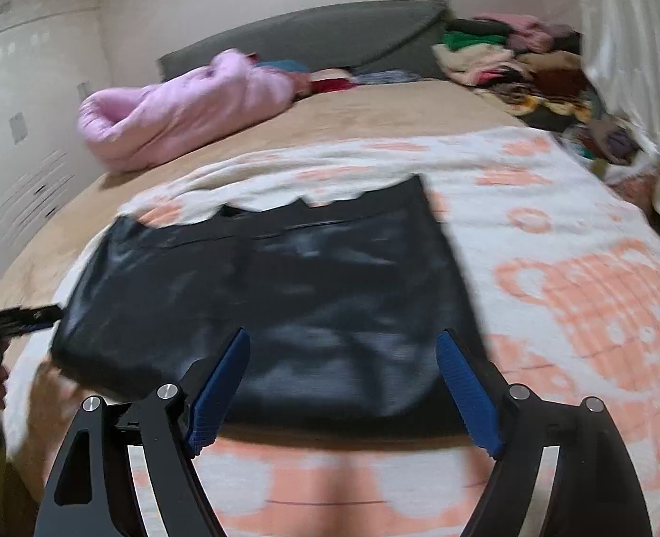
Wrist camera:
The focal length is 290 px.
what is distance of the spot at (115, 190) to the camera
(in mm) Approx. 832 mm.
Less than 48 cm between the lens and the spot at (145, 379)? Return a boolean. True
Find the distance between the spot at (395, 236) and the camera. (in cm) Approx. 26.2 cm.
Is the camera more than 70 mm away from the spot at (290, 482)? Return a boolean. True
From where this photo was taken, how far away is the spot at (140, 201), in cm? Approx. 59.6 cm.
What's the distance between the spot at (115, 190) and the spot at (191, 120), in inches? Approx. 15.0 in.
